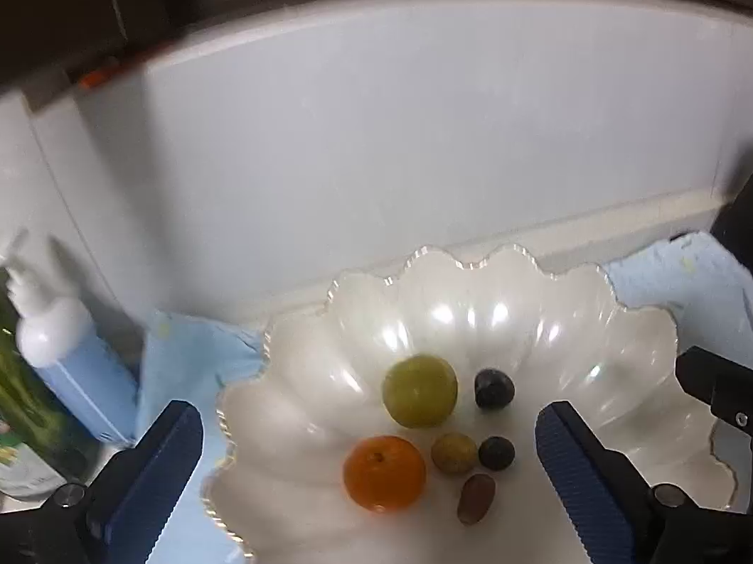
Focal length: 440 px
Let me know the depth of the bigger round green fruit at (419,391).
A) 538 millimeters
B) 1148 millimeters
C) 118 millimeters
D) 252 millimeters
D) 252 millimeters
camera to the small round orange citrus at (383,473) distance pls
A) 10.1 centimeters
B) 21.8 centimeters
B) 21.8 centimeters
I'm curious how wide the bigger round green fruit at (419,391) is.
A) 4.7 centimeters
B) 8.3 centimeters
A) 4.7 centimeters
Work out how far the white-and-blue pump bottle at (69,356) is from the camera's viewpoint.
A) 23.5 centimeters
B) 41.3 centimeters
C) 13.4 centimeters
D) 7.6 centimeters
A) 23.5 centimeters
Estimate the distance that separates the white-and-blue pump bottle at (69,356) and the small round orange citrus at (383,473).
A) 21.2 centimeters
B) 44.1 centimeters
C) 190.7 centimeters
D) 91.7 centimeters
A) 21.2 centimeters
